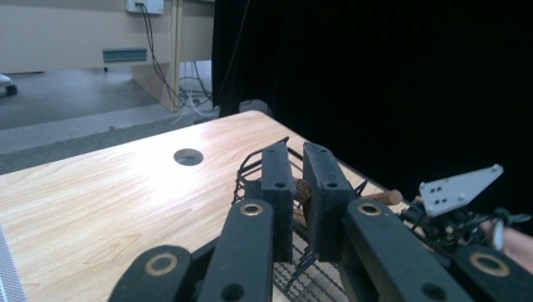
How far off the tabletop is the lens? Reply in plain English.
The lens's height over the tabletop is 290 millimeters.
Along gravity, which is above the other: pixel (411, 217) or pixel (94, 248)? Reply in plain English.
The one that's higher is pixel (411, 217).
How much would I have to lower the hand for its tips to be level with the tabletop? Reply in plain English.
To bring its tips level with the tabletop, the hand must descend 224 millimeters.
